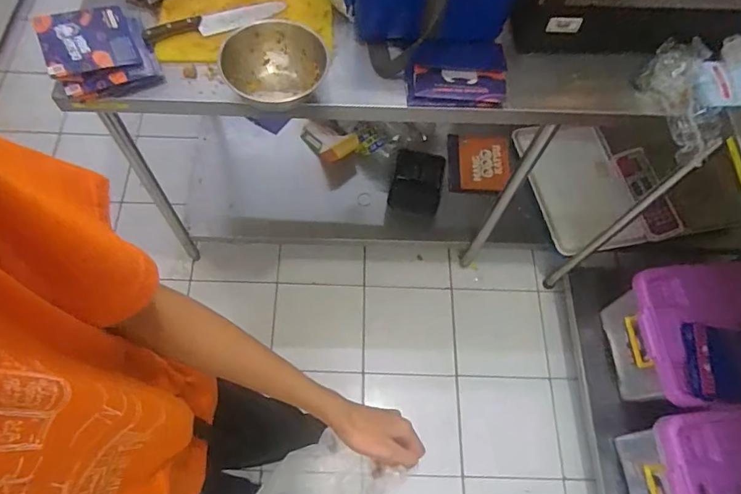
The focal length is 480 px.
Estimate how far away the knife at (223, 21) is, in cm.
97.4
